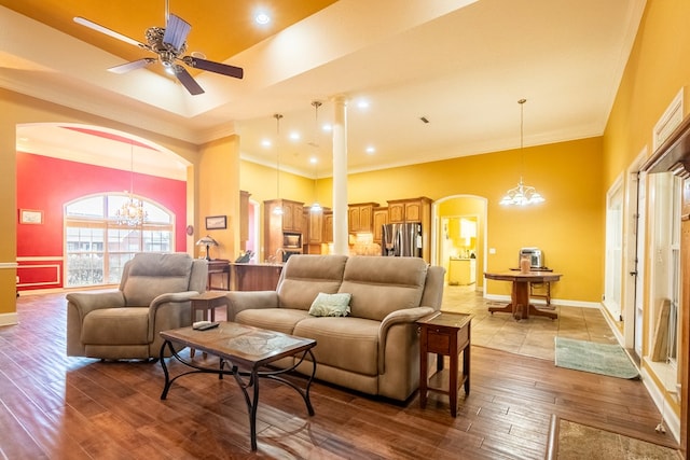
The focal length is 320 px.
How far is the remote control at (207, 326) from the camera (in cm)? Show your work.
Edge pixels: (192, 325), (219, 325)
Actual size across the view: about 21.9 cm
Size in the image = 219 - 192 = 27 px
Distance from the camera = focal length * actual size / size in the image = 320 * 21.9 / 27 = 259.6 cm
